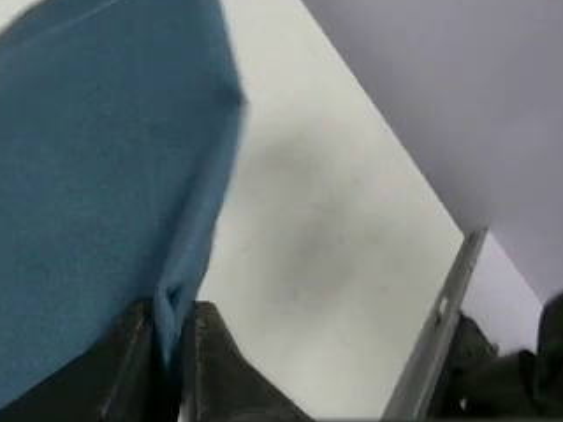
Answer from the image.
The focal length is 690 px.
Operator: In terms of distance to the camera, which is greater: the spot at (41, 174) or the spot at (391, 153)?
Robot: The spot at (391, 153).
